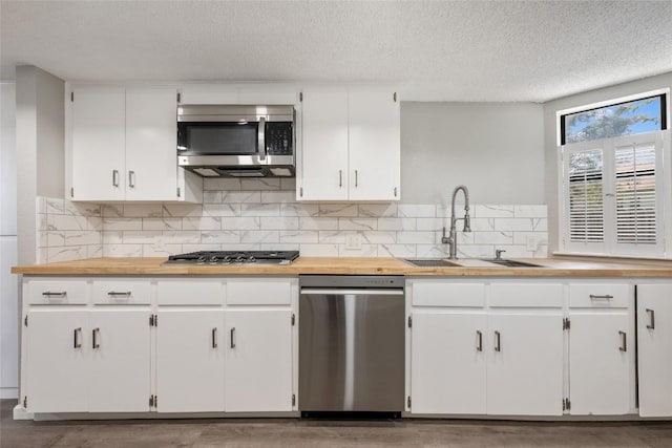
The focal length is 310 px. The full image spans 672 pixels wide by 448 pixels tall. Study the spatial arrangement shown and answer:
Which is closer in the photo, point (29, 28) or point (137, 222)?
point (29, 28)

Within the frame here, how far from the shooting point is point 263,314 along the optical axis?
199cm

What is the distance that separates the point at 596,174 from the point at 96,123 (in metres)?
3.91

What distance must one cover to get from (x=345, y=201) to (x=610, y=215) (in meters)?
2.07

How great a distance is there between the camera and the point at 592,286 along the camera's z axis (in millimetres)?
1970

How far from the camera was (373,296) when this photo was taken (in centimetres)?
197

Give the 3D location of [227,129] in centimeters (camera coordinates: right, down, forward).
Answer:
(-77, -67, 222)

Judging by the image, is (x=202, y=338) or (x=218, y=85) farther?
(x=218, y=85)

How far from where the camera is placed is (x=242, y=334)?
198 centimetres

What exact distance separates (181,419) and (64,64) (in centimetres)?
250

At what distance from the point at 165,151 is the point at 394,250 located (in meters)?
1.98

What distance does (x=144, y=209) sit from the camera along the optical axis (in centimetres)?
269

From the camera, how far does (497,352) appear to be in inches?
77.4

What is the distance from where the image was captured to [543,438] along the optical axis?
1.87 m

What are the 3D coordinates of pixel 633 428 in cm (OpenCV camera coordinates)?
(186, 128, 197)

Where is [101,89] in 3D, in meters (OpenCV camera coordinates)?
(-1.76, -1.01, 2.37)

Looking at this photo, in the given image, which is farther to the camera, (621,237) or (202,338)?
(621,237)

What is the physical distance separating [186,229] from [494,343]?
8.12ft

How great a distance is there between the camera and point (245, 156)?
2182 millimetres

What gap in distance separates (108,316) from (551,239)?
3.38m

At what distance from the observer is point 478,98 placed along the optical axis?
8.73ft
